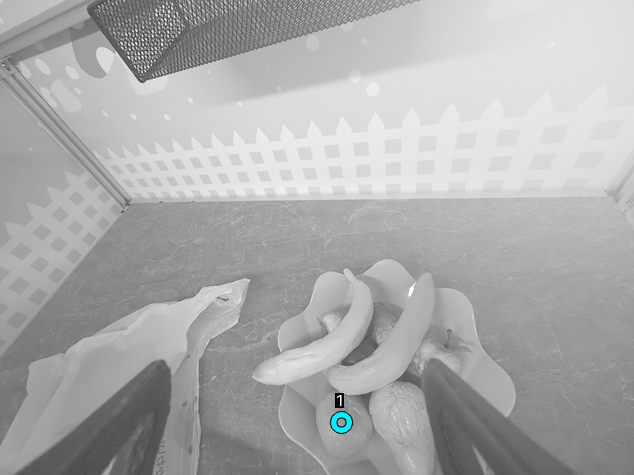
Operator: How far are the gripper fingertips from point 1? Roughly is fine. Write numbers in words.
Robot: twenty-four centimetres
